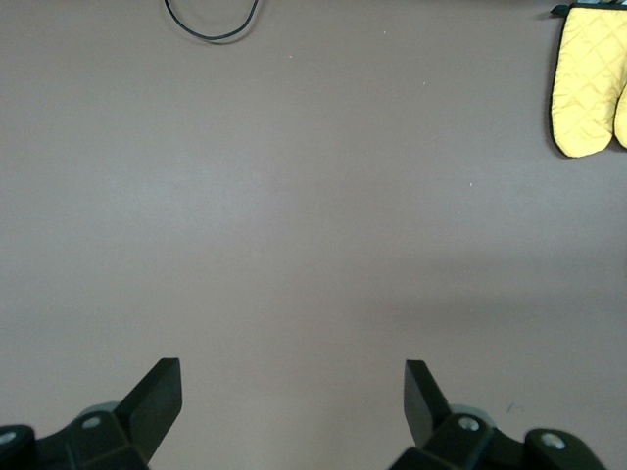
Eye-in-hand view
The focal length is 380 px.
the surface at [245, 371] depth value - 627 mm
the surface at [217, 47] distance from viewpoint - 603 mm
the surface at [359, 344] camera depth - 622 mm
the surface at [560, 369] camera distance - 623 mm
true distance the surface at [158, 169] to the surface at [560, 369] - 738 mm
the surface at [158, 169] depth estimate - 613 mm
